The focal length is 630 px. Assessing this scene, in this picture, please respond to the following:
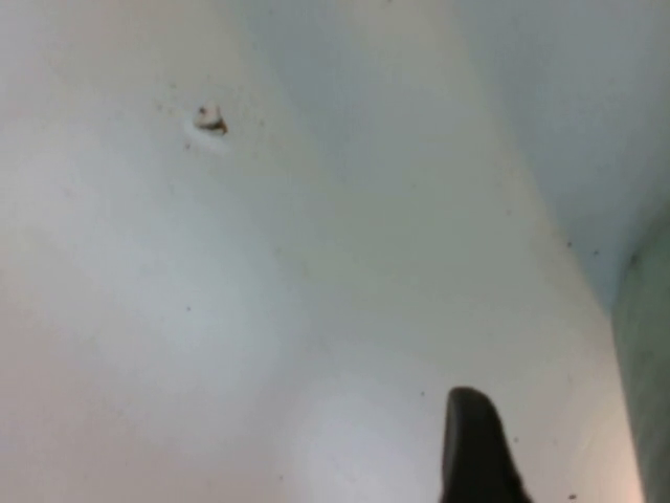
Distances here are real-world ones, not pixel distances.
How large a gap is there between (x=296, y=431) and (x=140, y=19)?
0.394 ft

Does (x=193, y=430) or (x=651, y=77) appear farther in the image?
(x=193, y=430)

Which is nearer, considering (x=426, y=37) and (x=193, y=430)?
(x=426, y=37)

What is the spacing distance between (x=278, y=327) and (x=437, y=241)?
5.0cm

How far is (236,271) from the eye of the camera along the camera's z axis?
0.165 m

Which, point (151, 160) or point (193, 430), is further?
point (193, 430)

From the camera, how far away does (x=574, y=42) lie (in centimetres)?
12.2

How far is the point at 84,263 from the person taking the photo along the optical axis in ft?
0.556

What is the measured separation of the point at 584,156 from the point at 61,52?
0.113 metres

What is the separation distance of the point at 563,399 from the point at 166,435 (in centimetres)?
11.8

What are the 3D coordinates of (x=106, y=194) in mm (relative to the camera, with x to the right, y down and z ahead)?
(-55, -17, 155)

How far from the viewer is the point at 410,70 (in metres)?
0.129

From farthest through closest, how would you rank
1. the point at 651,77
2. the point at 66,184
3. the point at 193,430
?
the point at 193,430 → the point at 66,184 → the point at 651,77

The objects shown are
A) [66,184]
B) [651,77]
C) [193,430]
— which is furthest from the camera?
[193,430]

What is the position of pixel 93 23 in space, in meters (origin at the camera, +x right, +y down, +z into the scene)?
(-0.049, -0.050, 0.132)

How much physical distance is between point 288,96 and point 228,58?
1.4 centimetres

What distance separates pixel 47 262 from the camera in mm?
171

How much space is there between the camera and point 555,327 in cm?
16.0

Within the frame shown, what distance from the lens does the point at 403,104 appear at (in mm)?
133

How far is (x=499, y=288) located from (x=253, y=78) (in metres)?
0.076

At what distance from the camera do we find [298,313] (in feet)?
0.555

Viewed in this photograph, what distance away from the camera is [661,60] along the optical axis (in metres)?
0.122

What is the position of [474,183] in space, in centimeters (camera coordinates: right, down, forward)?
(3.2, -1.8, 14.2)
